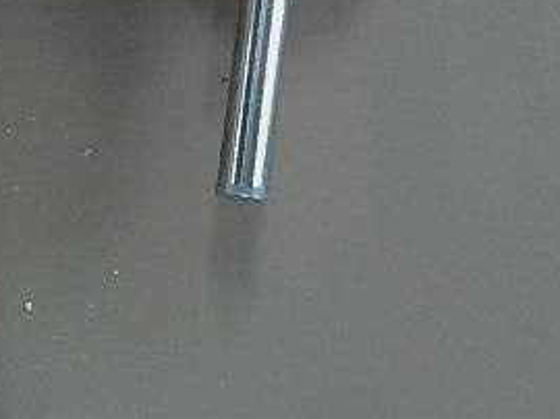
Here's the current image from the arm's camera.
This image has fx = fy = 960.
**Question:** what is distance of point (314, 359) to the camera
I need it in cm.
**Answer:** 40.3 cm

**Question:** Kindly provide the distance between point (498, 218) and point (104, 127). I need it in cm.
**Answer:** 16.6 cm

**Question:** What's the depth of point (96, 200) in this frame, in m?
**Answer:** 0.384 m

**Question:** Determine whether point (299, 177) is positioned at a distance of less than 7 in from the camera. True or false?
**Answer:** False

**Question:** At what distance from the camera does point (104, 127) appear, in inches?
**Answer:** 15.1 in

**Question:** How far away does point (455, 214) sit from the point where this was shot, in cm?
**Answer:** 41.1 cm

